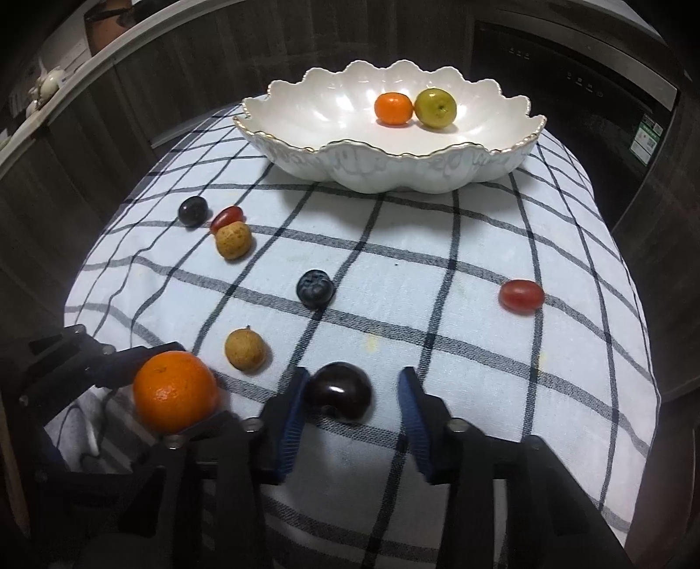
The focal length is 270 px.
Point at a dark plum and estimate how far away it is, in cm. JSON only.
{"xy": [339, 396], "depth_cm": 10.5}
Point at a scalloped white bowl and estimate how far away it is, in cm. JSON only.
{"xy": [306, 114], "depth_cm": 25.6}
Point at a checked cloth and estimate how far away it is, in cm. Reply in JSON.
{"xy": [438, 272], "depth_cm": 15.6}
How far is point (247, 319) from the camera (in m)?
0.149
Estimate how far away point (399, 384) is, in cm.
11.7
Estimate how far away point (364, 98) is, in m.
0.273
